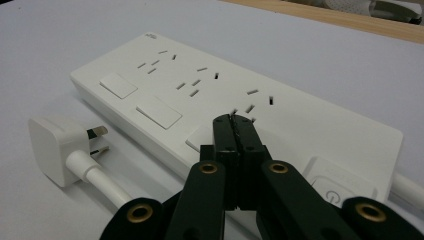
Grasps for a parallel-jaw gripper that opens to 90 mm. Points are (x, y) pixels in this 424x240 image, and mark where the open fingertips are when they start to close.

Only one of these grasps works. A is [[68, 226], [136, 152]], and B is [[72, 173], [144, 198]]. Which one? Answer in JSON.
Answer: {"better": "A", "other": "finger_hits_object"}

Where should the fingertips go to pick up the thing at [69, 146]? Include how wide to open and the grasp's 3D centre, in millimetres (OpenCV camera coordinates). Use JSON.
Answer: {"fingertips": [[42, 205], [116, 137]], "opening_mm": 52, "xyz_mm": [-76, 29, 129]}

